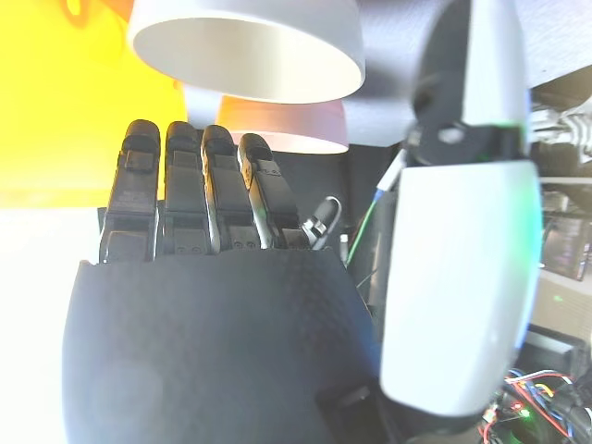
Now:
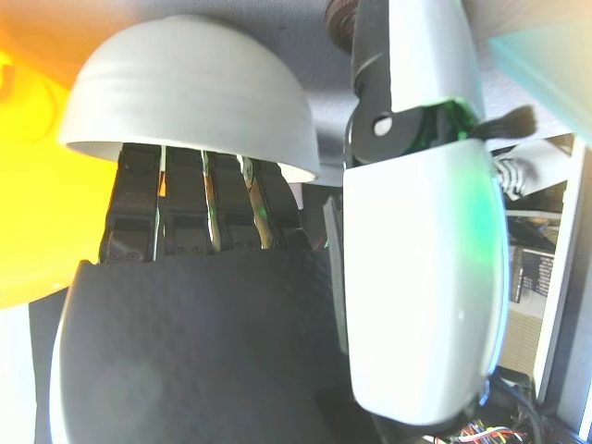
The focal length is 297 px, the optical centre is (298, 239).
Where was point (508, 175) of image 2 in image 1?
[578, 132]
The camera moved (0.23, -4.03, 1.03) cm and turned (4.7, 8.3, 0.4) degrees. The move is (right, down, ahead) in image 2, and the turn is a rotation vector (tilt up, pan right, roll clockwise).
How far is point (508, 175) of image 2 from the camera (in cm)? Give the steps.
Match in image 1: (578, 132)
Lens distortion: too large to triangulate
Depth by eye ≈ 104.4 cm
